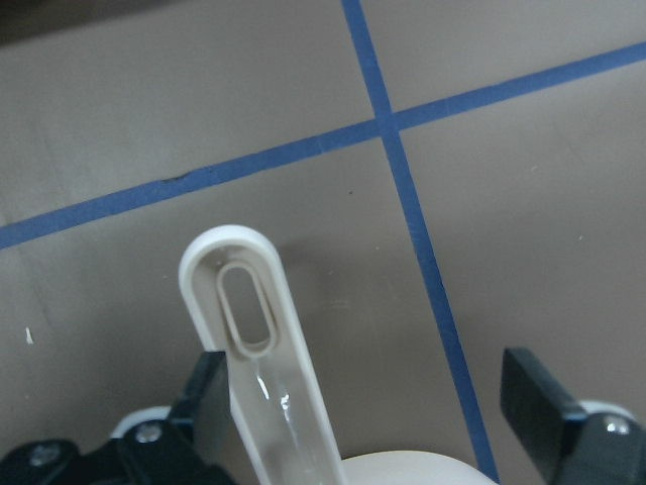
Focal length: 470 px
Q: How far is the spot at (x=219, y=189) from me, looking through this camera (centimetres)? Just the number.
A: 23.5
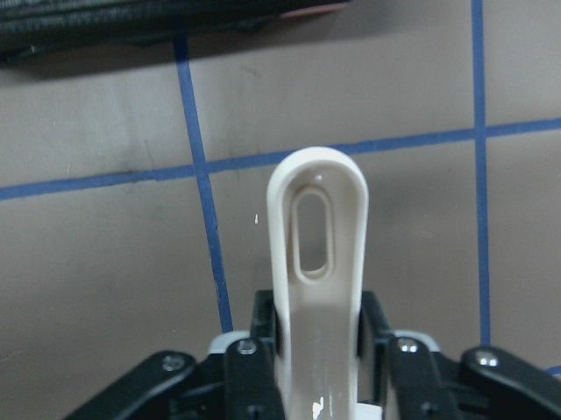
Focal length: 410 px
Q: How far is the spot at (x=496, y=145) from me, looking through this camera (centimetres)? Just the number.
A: 35.3
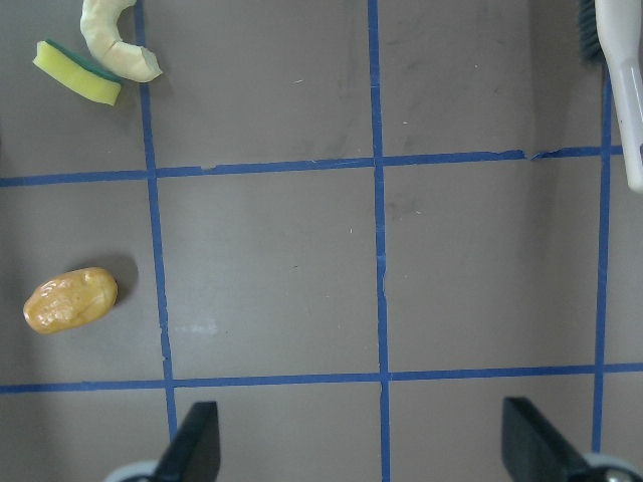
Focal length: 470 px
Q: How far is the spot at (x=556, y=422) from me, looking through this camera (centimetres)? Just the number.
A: 52.3
